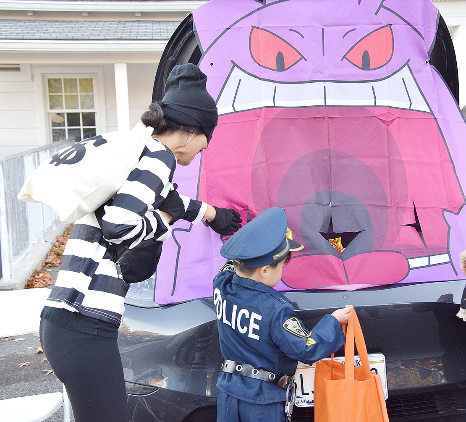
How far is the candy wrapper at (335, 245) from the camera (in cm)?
265.8
